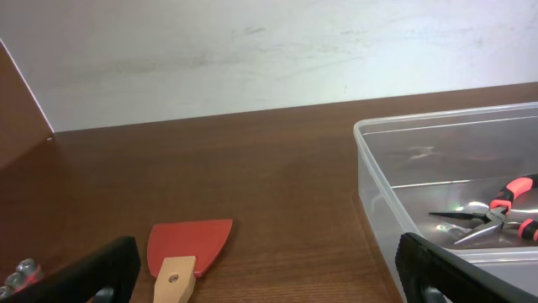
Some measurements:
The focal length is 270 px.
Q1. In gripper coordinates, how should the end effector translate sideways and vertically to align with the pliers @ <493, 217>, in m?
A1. 0.23 to the right, 0.11 down

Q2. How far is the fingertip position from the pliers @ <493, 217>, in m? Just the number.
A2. 0.30

